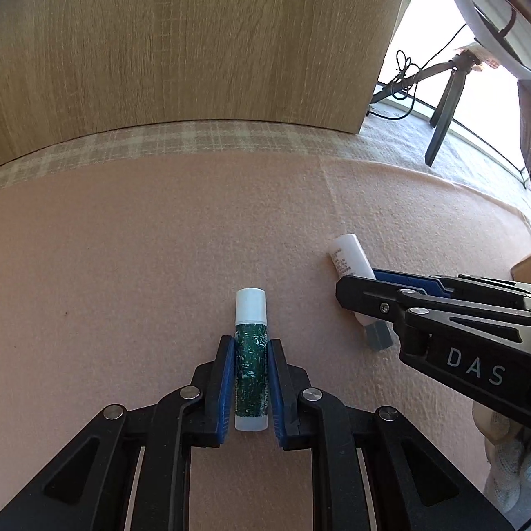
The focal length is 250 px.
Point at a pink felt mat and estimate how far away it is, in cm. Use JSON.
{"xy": [86, 286], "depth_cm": 12.7}
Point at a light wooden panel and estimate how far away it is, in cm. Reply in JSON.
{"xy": [168, 70], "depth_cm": 14.7}
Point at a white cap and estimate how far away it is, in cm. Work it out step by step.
Pixel: (251, 306)
Opposite edges: (236, 306), (266, 306)
Size in the image = 266 − 236 = 30 px
Real size ≈ 1.5 cm
Distance = focal length × real size ÷ size in the image = 250 × 1.5 ÷ 30 = 12.5 cm
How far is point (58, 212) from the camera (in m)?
0.142
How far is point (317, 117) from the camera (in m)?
0.210
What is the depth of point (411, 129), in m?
0.283
